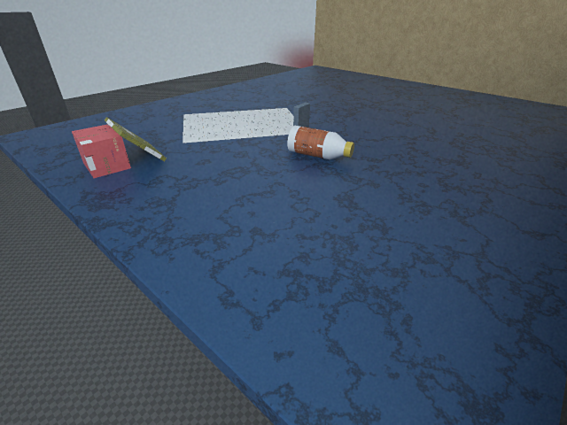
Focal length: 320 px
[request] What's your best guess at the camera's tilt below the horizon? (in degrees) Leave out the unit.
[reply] 35
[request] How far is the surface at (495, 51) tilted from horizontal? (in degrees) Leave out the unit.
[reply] 90
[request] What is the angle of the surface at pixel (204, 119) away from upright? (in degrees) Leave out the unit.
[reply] 90
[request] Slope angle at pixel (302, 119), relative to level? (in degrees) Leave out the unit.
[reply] 90
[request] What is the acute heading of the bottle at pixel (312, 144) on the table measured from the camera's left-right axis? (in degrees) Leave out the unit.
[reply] 27
